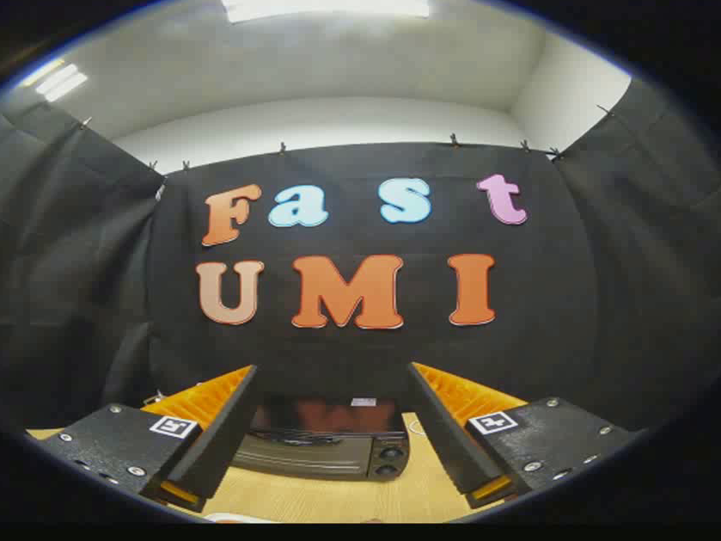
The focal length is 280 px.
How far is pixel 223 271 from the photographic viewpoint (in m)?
0.814

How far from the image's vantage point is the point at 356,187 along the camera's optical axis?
83.2cm

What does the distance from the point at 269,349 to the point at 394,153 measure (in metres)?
0.822

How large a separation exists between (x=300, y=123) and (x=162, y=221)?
1.177m

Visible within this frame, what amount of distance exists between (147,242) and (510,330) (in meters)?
1.343

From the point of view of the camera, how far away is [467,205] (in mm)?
799

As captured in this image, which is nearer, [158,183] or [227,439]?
[227,439]

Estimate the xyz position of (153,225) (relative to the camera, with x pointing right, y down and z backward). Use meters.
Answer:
(-0.821, -0.205, -0.864)

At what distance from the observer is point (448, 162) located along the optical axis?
832mm

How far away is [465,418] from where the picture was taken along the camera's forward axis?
84 mm

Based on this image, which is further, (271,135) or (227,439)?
(271,135)

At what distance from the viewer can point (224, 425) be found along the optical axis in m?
0.078

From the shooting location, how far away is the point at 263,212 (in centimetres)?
84.2

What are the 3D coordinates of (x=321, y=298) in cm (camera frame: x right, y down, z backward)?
(-10.9, 9.2, -77.6)

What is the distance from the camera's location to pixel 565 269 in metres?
0.729

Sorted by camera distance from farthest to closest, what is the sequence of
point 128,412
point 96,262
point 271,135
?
point 271,135 > point 96,262 > point 128,412

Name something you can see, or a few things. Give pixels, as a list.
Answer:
- wooden table [326,501]
- black toaster oven [326,445]

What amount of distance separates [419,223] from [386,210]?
10.9cm
